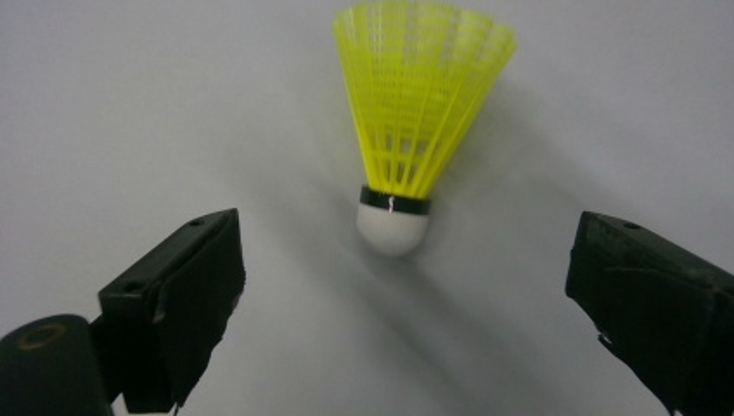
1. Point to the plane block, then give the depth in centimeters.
I can't see the plane block here.
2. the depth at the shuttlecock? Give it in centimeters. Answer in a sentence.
The shuttlecock sits 12.0 centimeters from the camera.
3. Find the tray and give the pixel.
I can't tell, because I don't see any tray.
